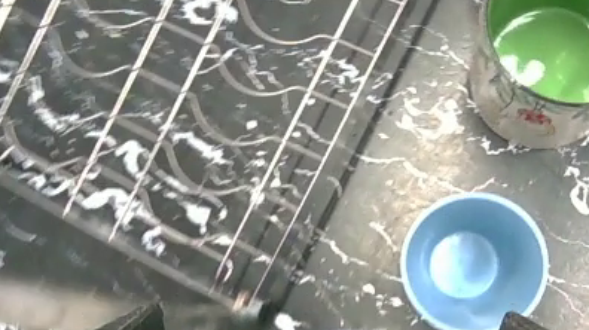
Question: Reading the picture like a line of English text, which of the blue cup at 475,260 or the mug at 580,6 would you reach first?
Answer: the blue cup

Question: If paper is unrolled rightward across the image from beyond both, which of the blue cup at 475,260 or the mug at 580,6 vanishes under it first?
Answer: the blue cup

